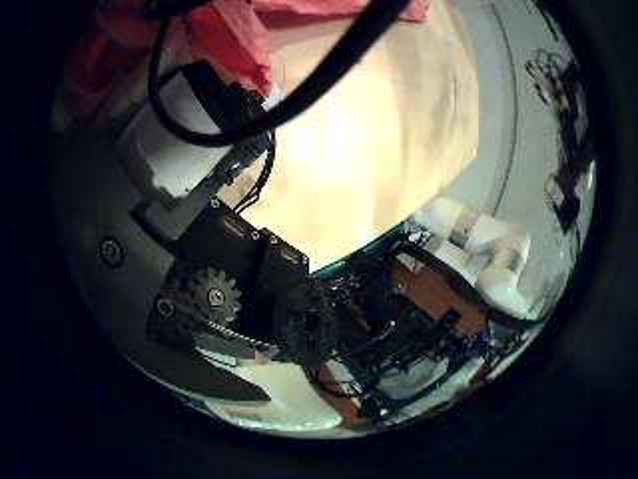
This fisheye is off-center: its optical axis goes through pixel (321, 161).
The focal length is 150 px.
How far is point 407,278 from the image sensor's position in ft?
3.40

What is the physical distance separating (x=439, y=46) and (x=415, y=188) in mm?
295

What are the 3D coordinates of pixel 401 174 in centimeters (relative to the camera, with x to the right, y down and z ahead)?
(12.9, 2.1, 22.5)

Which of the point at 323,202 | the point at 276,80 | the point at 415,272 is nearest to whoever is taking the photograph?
the point at 276,80

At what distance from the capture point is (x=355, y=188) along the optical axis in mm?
191

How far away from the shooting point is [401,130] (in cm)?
20.1

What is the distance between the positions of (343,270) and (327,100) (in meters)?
0.36

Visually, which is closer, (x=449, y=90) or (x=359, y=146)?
(x=359, y=146)

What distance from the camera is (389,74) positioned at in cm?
17.0

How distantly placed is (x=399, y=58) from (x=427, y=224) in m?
0.36

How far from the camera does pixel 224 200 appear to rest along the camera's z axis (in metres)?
0.13

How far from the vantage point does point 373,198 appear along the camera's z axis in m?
0.21

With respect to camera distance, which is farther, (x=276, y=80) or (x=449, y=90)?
(x=449, y=90)

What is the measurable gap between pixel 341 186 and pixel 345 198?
2.0cm

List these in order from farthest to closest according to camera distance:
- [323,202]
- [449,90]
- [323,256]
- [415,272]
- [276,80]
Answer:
[415,272]
[449,90]
[323,256]
[323,202]
[276,80]

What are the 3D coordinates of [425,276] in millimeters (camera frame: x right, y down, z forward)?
(937, 1031, 952)

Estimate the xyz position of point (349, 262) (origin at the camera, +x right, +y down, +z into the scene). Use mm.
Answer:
(66, 232, 304)

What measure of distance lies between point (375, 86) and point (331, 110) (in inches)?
2.70

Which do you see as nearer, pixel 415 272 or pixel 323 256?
pixel 323 256

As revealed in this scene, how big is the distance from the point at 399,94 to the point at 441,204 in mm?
281

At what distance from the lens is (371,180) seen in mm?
200

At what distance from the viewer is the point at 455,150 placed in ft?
1.00

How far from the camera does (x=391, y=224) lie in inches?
9.89
